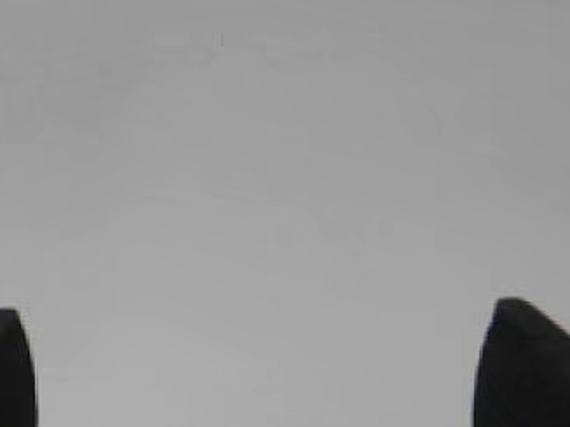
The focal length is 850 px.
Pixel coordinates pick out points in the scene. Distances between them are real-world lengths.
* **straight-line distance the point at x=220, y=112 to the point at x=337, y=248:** 10 centimeters
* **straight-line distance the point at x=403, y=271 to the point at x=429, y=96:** 10 centimeters
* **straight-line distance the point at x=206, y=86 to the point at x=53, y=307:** 14 centimeters
